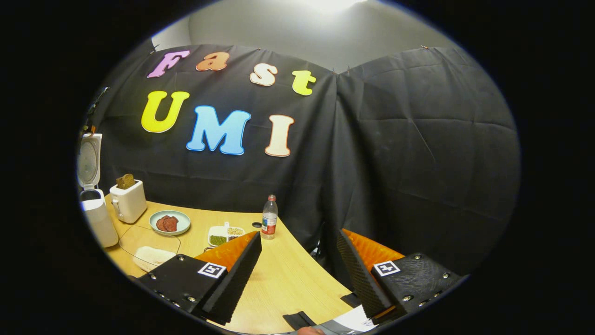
Range to the spot at pixel (223, 118) (cm)? No need to be exact. Tell me briefly.
About 76 centimeters.
Measure the straight-line distance from the spot at pixel (332, 171) to the spot at pixel (331, 164). Give it in cm. No need to be exact. Tell me briefly.
Around 5 centimeters, point to point.
how far away is the spot at pixel (299, 118) from the camera in this shot
Give it in cm. No need to be exact. Tell me briefly.
About 97 centimeters from the camera.
